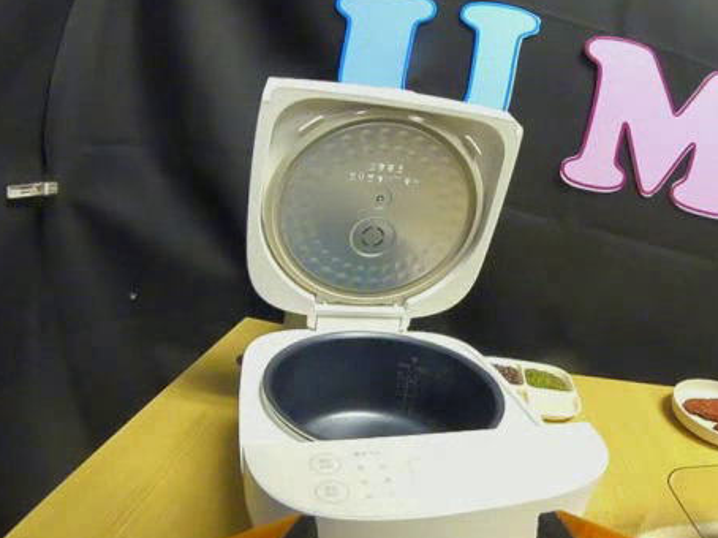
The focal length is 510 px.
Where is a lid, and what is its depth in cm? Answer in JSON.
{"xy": [381, 162], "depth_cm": 41.7}
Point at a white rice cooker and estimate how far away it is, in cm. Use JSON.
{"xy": [396, 447], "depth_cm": 28.1}
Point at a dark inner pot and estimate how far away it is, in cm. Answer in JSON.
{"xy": [361, 383], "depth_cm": 51.3}
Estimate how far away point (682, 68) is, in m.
0.702
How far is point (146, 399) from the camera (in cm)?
89.3
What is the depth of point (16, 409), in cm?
68.1
